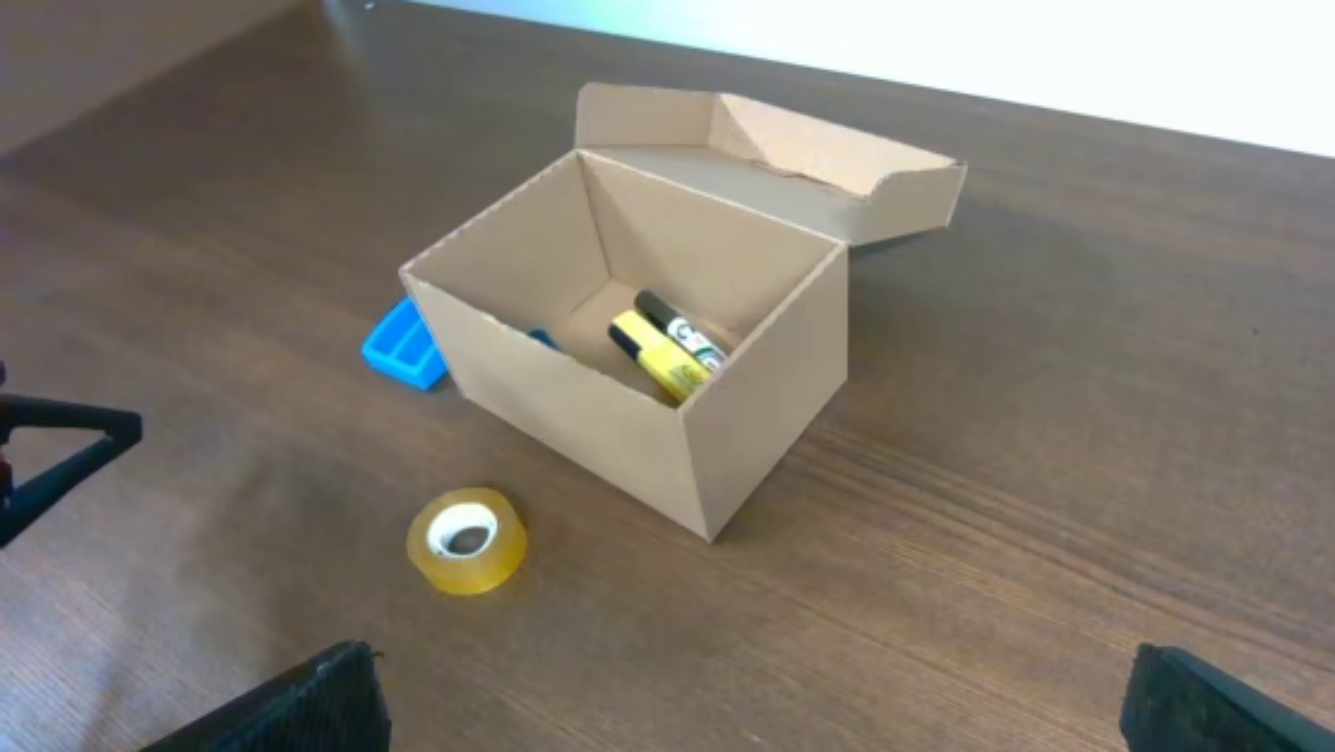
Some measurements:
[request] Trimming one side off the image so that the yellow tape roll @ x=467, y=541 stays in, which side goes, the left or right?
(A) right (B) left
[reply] (A) right
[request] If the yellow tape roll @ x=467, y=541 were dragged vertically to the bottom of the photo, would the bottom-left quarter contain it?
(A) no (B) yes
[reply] (B) yes
